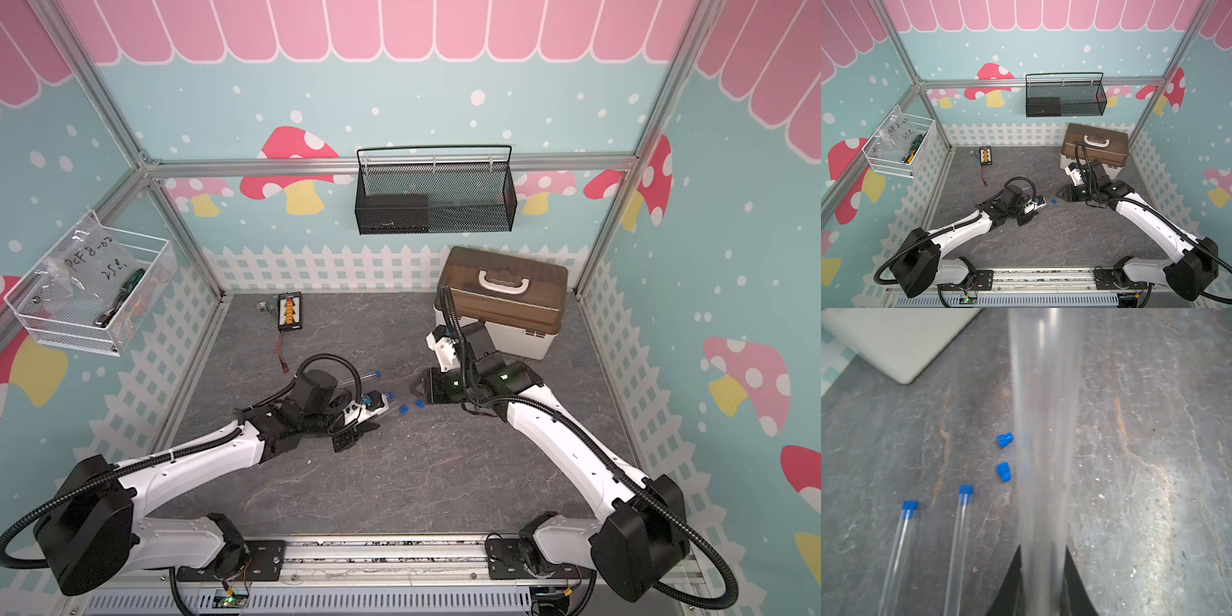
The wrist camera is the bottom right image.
(1) Point 1183,361 is it farther from camera than point 1173,463?
a) Yes
b) No
Solution: a
(2) Point 1157,466 is it farther from camera than the blue stopper at 910,507?
a) Yes
b) No
Solution: b
(3) Point 893,463 is it farther from camera than point 864,361?
a) Yes
b) No
Solution: b
(4) How far is the blue stopper at 910,507 to point 967,549?
a) 147 mm
b) 93 mm
Solution: b
(5) distance point 1205,591 and point 1173,463
a) 235 mm
b) 119 mm
Solution: b
(6) What's the length of the vector from point 893,463 to point 1183,361?
a) 451 mm
b) 1131 mm
c) 285 mm
d) 714 mm
Solution: a
